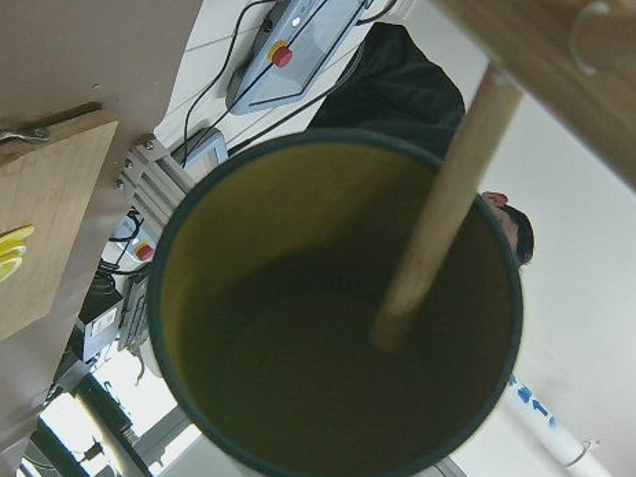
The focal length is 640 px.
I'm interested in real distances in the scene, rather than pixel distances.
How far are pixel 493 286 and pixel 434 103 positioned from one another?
4.994ft

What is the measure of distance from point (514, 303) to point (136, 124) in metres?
0.482

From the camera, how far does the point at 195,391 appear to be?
6.28 inches

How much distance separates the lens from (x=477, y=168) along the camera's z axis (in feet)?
0.419

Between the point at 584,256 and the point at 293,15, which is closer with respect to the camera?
the point at 293,15

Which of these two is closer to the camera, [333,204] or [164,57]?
[333,204]

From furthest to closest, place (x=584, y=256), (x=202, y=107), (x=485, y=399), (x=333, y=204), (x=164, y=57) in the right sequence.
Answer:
(x=584, y=256)
(x=202, y=107)
(x=164, y=57)
(x=333, y=204)
(x=485, y=399)

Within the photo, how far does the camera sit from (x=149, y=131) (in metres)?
0.583

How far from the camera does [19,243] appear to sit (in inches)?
20.45

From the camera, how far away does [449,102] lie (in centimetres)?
161.0

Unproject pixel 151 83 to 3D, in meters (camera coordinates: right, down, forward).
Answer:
(-0.138, -0.129, 0.524)

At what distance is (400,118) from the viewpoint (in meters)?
1.629

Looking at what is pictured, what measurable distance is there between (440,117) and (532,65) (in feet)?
5.087

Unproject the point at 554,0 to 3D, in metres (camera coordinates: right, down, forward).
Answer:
(0.039, -0.039, 0.106)

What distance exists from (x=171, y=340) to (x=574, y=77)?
96 millimetres

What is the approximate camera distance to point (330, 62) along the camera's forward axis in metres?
1.163

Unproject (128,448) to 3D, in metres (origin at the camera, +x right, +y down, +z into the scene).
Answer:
(-0.340, 0.377, 1.150)

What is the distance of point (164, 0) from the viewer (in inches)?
17.56

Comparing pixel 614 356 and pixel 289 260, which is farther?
pixel 614 356

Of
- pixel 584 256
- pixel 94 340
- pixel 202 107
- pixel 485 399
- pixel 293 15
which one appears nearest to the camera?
pixel 485 399

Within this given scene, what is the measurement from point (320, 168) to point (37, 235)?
1.538 ft

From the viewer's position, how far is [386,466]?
6.36 inches

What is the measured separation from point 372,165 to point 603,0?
2.41 inches
